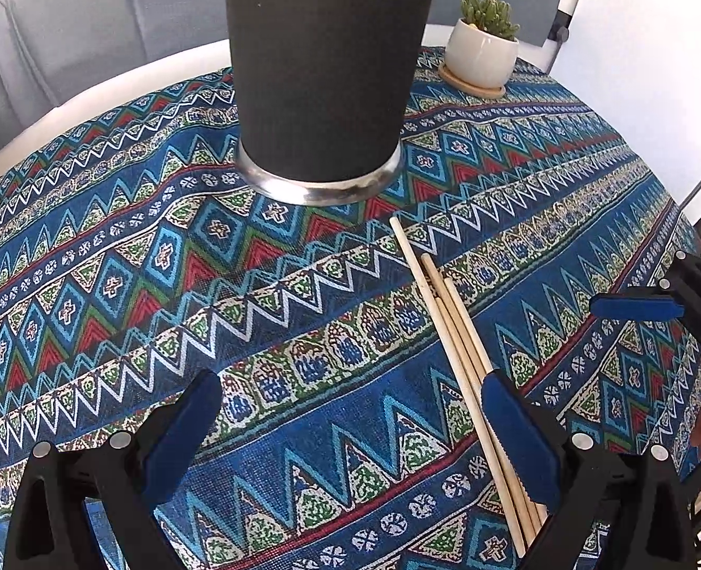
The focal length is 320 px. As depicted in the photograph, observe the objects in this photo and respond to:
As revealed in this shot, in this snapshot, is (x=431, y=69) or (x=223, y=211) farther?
(x=431, y=69)

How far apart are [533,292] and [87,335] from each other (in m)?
0.255

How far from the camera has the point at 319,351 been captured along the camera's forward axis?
0.469 ft

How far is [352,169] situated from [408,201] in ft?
0.135

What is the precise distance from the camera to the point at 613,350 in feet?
0.514

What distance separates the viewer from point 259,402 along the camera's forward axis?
12.8 centimetres

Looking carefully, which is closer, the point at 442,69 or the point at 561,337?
the point at 561,337

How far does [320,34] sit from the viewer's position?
4.11 inches

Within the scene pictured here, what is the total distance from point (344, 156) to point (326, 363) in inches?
4.31

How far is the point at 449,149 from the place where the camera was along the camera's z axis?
0.224 meters

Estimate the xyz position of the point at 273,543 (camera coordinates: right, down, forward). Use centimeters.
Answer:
(-3.2, 10.7, 9.9)

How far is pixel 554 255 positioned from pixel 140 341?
0.252 m

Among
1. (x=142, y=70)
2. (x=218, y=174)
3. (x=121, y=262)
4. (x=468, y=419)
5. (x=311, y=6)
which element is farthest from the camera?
(x=142, y=70)

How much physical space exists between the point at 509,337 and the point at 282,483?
131mm

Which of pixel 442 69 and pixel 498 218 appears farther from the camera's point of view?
pixel 442 69

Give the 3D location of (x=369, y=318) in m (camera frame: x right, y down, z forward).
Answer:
(0.009, 0.016, 0.152)

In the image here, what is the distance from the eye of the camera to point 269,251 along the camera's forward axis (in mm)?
167

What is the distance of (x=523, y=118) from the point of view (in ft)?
0.923

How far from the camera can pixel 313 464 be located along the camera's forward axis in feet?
0.389

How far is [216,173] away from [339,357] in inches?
5.56

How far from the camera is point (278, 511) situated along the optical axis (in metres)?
0.107

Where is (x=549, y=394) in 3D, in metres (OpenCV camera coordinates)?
(0.105, 0.058, 0.141)

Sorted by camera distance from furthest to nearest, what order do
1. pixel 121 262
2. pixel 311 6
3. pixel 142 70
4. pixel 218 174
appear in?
1. pixel 142 70
2. pixel 218 174
3. pixel 121 262
4. pixel 311 6
